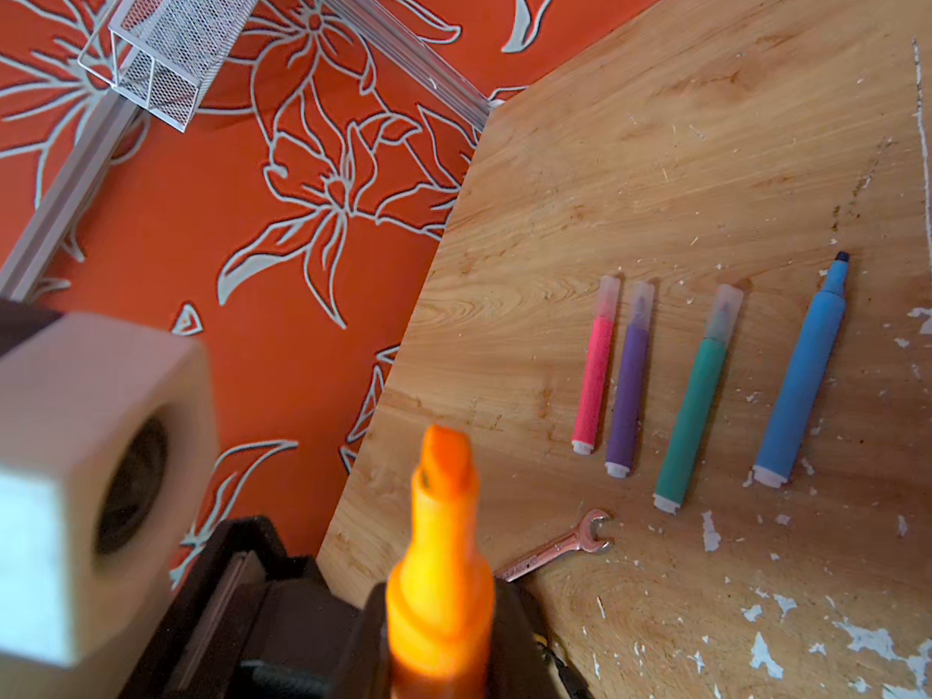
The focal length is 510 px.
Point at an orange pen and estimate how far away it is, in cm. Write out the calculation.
Pixel: (440, 584)
Opposite edges: (386, 604), (494, 604)
Span in pixels = 494 − 386 = 108 px
Physical span ≈ 1.5 cm
Distance = focal length × physical span ÷ span in pixels = 510 × 1.5 ÷ 108 = 7.1 cm
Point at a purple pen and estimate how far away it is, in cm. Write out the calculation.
Pixel: (627, 379)
Opposite edges: (617, 478), (647, 282)
Span in pixels = √((647 − 617)² + (478 − 282)²) = 198 px
Physical span ≈ 13.5 cm
Distance = focal length × physical span ÷ span in pixels = 510 × 13.5 ÷ 198 = 34.8 cm
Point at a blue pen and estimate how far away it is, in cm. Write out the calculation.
Pixel: (801, 371)
Opposite edges: (767, 484), (847, 253)
Span in pixels = √((847 − 767)² + (484 − 253)²) = 244 px
Physical span ≈ 12.2 cm
Distance = focal length × physical span ÷ span in pixels = 510 × 12.2 ÷ 244 = 25.5 cm
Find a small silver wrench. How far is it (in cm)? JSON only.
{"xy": [557, 547], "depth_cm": 34.9}
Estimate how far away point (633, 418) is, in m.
0.339
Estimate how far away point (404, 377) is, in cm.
66.4
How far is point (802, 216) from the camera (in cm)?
30.9
